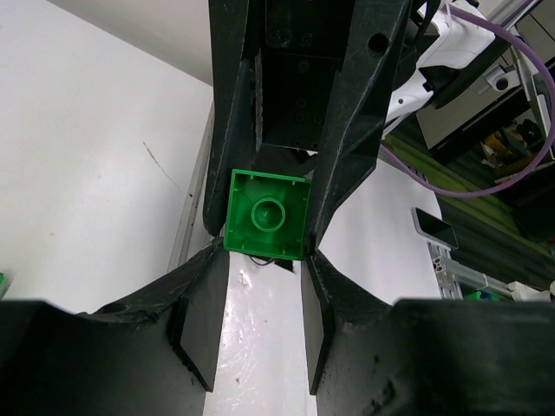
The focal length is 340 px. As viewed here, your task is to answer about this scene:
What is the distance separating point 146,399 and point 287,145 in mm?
148

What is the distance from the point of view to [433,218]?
2.845 ft

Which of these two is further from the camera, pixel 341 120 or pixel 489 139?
pixel 489 139

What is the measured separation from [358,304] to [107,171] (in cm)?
46.2

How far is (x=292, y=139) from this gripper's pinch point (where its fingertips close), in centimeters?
6.9

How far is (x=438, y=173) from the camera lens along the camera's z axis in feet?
10.71

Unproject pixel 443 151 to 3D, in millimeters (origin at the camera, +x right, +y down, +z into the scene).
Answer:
(1651, -596, 3368)

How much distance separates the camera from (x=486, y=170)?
13.615 feet

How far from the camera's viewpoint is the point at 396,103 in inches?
17.92

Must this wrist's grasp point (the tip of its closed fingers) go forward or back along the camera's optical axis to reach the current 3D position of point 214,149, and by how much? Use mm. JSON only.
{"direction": "back", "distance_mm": 19}

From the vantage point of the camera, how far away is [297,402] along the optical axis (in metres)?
0.43

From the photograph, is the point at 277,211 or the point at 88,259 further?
the point at 88,259

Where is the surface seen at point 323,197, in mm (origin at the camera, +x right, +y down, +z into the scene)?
(16, -5, 123)

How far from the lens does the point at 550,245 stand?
158.07 inches

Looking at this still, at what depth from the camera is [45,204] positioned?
396mm

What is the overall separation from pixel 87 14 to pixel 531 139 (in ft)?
16.14

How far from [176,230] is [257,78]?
0.35 m

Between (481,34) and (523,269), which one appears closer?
(481,34)

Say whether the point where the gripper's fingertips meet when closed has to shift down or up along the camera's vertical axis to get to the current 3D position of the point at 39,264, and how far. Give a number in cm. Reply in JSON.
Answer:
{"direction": "down", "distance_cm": 4.1}

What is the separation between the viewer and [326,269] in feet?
0.35

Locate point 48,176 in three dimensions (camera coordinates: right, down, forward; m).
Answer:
(-0.281, -0.043, 0.415)

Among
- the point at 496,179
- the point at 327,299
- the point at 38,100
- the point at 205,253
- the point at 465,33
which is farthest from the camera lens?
the point at 496,179

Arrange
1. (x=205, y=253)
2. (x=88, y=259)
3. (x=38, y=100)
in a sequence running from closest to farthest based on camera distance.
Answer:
(x=205, y=253) → (x=88, y=259) → (x=38, y=100)

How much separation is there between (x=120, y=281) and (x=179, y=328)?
36.5 cm

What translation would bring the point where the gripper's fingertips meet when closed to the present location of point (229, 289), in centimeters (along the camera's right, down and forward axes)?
(-5.9, 8.9, 31.2)

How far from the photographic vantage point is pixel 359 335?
0.04 meters

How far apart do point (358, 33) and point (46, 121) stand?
1.548 ft
